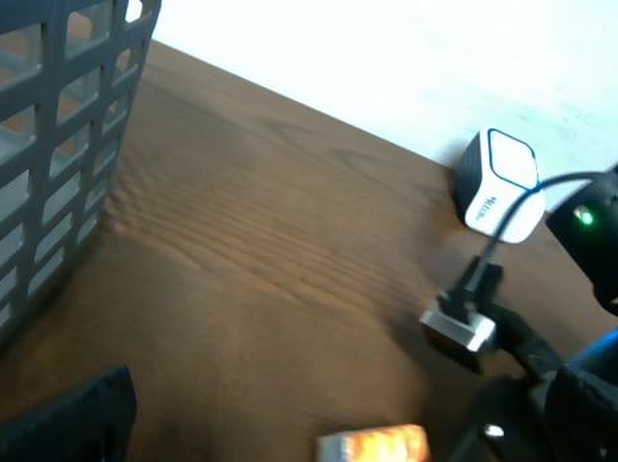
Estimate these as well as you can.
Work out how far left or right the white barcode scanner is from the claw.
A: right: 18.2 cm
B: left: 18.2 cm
A
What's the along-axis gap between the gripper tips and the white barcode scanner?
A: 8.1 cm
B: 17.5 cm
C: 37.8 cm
C
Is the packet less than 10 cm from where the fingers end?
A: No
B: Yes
A
